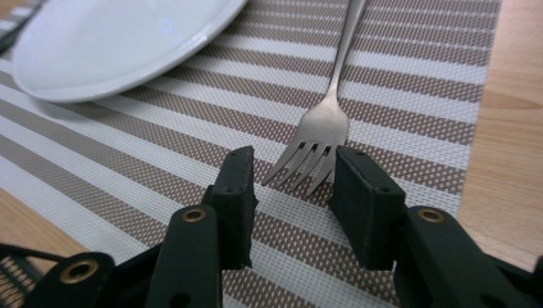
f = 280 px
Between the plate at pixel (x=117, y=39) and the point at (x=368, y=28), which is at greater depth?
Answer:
the plate at pixel (x=117, y=39)
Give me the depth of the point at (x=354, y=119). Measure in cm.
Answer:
about 13.0 cm
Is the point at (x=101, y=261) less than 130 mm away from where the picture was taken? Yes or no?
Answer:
yes
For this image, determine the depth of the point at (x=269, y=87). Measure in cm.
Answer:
about 15.4 cm
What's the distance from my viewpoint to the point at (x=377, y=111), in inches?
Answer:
about 5.1 in
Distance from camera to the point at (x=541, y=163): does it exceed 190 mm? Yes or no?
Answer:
no
